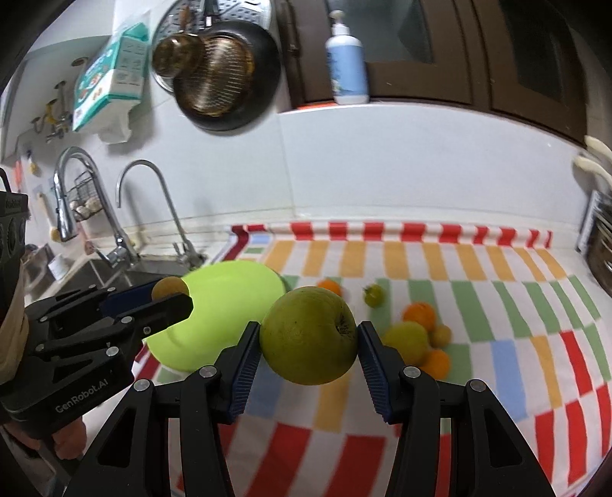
| real distance the striped cloth at (x=478, y=268) to the large green apple at (x=309, y=340) | 36.5 cm |
| real distance the point at (x=171, y=350) to the point at (x=113, y=277) | 47.4 cm |
| real distance the point at (x=280, y=284) to the point at (x=378, y=366) | 26.1 cm |
